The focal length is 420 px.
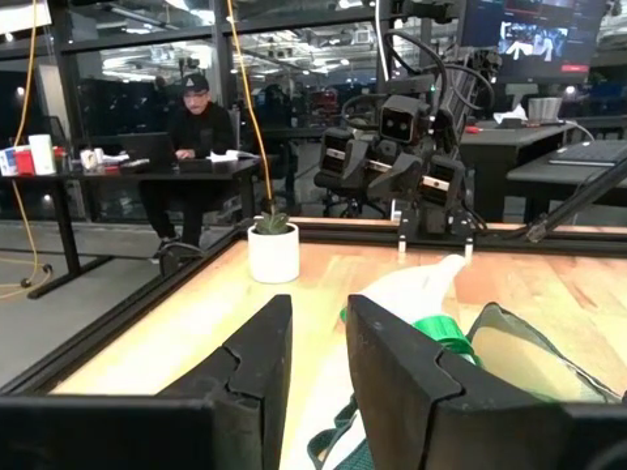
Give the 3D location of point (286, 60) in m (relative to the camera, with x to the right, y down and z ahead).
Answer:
(-0.222, -1.402, 3.400)

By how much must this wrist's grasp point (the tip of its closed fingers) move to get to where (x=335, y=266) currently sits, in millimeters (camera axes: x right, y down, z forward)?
(32, 31, 571)

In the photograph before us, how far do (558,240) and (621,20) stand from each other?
3275 mm

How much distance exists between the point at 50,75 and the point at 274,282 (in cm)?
411.0

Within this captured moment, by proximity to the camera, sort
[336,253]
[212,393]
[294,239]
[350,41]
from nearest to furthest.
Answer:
[212,393] → [294,239] → [336,253] → [350,41]

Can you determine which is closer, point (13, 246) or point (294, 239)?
point (294, 239)

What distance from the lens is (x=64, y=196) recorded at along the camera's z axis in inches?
100.72

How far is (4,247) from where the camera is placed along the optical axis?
11.030 feet

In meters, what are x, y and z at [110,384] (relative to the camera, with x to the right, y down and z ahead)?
(-0.200, 0.147, 0.397)

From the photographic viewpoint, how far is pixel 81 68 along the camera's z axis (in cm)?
366.3

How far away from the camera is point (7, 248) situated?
3327 mm

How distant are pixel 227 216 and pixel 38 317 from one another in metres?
1.280

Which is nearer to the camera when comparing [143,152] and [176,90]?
[143,152]

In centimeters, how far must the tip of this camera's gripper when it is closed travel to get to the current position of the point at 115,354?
41.7

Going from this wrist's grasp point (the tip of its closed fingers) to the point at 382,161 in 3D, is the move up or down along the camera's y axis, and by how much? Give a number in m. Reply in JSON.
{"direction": "up", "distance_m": 0.115}

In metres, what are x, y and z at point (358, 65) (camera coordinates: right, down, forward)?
(0.342, -1.311, 3.323)

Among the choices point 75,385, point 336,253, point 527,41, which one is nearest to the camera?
point 75,385

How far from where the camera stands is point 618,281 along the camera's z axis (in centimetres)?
60.7

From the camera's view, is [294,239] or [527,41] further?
[527,41]

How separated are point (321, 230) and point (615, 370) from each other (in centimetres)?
50.4

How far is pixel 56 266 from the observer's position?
2927 mm

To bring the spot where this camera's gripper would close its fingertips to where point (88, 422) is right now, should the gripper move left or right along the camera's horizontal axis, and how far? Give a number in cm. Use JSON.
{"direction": "left", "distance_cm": 2.0}

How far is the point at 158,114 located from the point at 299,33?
1405 mm

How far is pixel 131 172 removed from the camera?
211.5 centimetres

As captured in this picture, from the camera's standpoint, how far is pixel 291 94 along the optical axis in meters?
3.456

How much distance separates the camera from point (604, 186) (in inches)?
26.18

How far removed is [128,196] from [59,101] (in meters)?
1.075
